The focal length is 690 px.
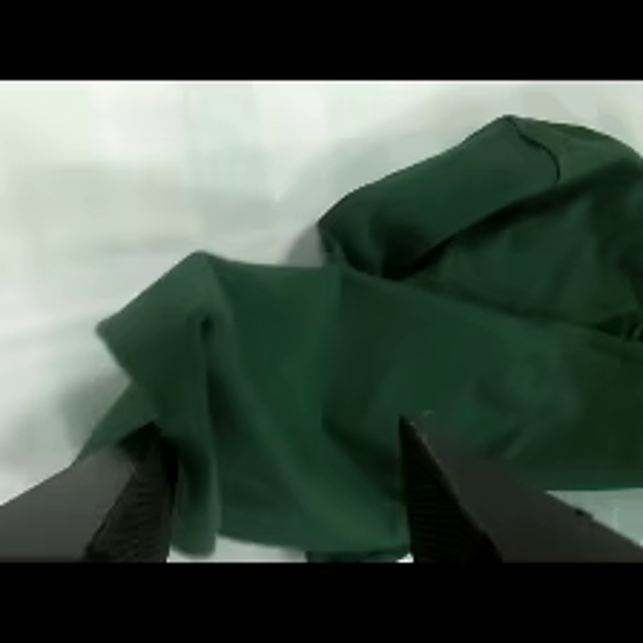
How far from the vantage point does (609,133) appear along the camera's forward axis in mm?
483

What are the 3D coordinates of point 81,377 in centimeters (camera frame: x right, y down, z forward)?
(-9.1, 1.9, 28.9)

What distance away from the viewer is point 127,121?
29.3 centimetres

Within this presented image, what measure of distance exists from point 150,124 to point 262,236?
7.3cm

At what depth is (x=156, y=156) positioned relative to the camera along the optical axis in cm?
30.1

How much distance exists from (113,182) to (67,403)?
0.095 m

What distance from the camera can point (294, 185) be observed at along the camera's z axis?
341 mm

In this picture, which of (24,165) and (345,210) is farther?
(345,210)

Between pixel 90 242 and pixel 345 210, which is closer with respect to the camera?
pixel 90 242

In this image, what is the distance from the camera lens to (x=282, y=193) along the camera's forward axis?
0.338m

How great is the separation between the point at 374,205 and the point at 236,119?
0.085 meters

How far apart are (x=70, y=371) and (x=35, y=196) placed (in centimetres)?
7.2

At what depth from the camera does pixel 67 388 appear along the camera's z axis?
0.286 m

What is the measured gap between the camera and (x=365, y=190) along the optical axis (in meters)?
0.362

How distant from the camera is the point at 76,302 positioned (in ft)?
0.942

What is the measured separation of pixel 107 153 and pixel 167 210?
3.5cm

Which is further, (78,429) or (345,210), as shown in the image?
(345,210)

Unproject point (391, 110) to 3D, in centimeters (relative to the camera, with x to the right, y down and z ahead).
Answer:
(5.0, -12.0, 37.3)

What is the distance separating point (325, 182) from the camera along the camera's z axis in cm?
35.1

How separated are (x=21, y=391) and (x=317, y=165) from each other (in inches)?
6.97

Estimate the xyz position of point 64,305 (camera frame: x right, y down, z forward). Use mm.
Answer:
(-97, -11, 284)
